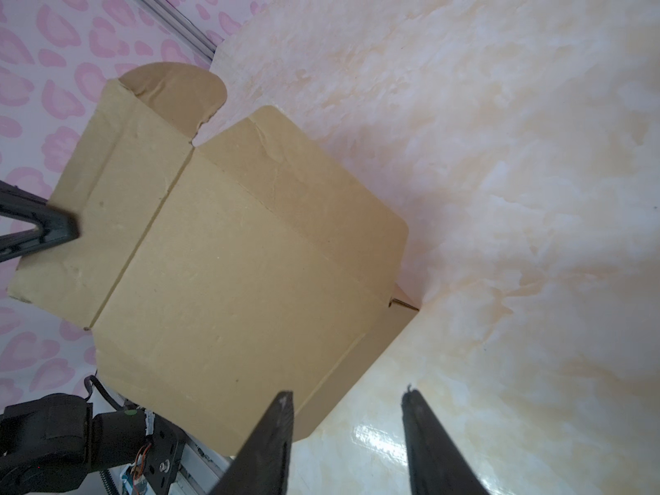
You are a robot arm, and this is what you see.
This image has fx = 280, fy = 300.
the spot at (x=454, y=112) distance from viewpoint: 24.2 centimeters.
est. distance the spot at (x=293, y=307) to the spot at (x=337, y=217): 5.9 centimeters.
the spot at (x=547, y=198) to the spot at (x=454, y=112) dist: 10.8 centimeters.
